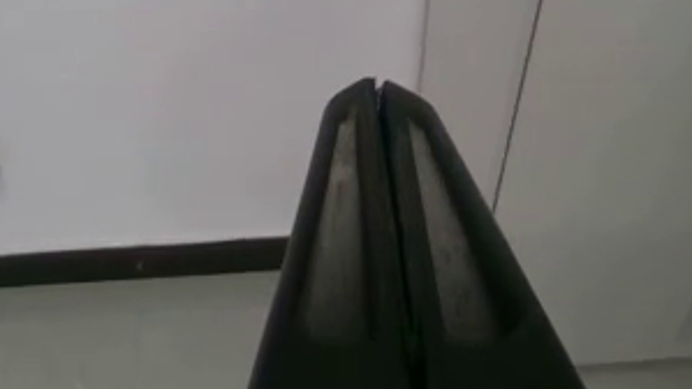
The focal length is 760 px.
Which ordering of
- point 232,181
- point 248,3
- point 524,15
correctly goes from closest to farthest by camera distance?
1. point 524,15
2. point 248,3
3. point 232,181

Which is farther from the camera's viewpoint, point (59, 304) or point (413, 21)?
point (59, 304)

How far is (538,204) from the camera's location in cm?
64.5

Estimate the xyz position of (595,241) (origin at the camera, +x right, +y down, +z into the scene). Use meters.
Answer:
(0.227, 0.042, 0.705)

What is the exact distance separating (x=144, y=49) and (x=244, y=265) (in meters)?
0.394

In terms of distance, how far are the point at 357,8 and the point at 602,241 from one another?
34.5 centimetres

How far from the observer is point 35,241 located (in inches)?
40.87

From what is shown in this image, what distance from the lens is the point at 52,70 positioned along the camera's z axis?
82.6cm

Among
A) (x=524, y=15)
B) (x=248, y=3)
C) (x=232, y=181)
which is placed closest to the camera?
(x=524, y=15)

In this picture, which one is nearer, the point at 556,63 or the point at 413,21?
the point at 556,63

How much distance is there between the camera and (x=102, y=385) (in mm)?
1003

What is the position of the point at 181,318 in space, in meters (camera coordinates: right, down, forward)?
(-0.233, 0.172, 1.065)

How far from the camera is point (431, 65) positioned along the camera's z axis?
0.805 metres

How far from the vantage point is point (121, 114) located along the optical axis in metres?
0.883

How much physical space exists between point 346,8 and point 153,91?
24.4 cm

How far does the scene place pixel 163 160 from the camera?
0.945 metres

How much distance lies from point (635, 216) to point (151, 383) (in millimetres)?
650

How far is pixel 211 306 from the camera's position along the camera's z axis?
1076 millimetres

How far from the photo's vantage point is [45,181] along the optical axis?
3.122 ft

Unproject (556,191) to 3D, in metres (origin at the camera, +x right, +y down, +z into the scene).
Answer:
(0.173, -0.004, 0.636)

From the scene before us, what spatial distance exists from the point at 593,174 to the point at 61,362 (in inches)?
29.40

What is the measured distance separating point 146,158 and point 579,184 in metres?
0.542
